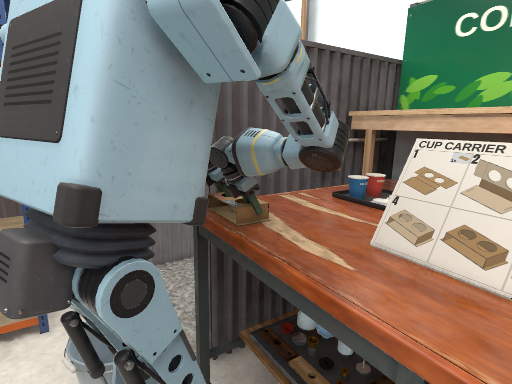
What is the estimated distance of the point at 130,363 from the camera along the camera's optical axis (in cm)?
53.5

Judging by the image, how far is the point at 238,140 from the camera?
2.554 ft

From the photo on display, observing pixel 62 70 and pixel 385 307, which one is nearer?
pixel 62 70

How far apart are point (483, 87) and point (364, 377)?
4.413ft

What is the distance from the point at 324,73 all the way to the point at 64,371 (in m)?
1.790

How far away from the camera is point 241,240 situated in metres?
0.808

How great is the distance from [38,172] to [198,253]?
71.4 cm

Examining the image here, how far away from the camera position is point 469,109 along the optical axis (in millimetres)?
1137

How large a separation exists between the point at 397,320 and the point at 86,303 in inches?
19.17

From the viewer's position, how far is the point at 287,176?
1480 millimetres

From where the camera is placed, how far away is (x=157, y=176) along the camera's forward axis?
468 millimetres

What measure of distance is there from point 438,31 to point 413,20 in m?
0.166

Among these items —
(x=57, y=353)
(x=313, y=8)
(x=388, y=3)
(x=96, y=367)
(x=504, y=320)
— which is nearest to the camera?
(x=504, y=320)

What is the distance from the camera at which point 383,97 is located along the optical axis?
1.745m

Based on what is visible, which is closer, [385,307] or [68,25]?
[68,25]

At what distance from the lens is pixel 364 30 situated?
7.513 feet

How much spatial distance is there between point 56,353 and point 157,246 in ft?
3.261

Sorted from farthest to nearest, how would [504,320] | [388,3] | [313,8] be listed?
[313,8] > [388,3] > [504,320]

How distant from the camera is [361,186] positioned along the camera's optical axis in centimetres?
122.1

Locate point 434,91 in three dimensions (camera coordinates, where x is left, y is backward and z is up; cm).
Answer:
(-91.9, -160.7, 51.7)

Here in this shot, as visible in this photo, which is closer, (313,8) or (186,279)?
(186,279)

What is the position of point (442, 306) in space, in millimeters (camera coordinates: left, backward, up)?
(-313, -524, -192)

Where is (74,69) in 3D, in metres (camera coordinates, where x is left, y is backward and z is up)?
(0.228, -0.393, 0.154)
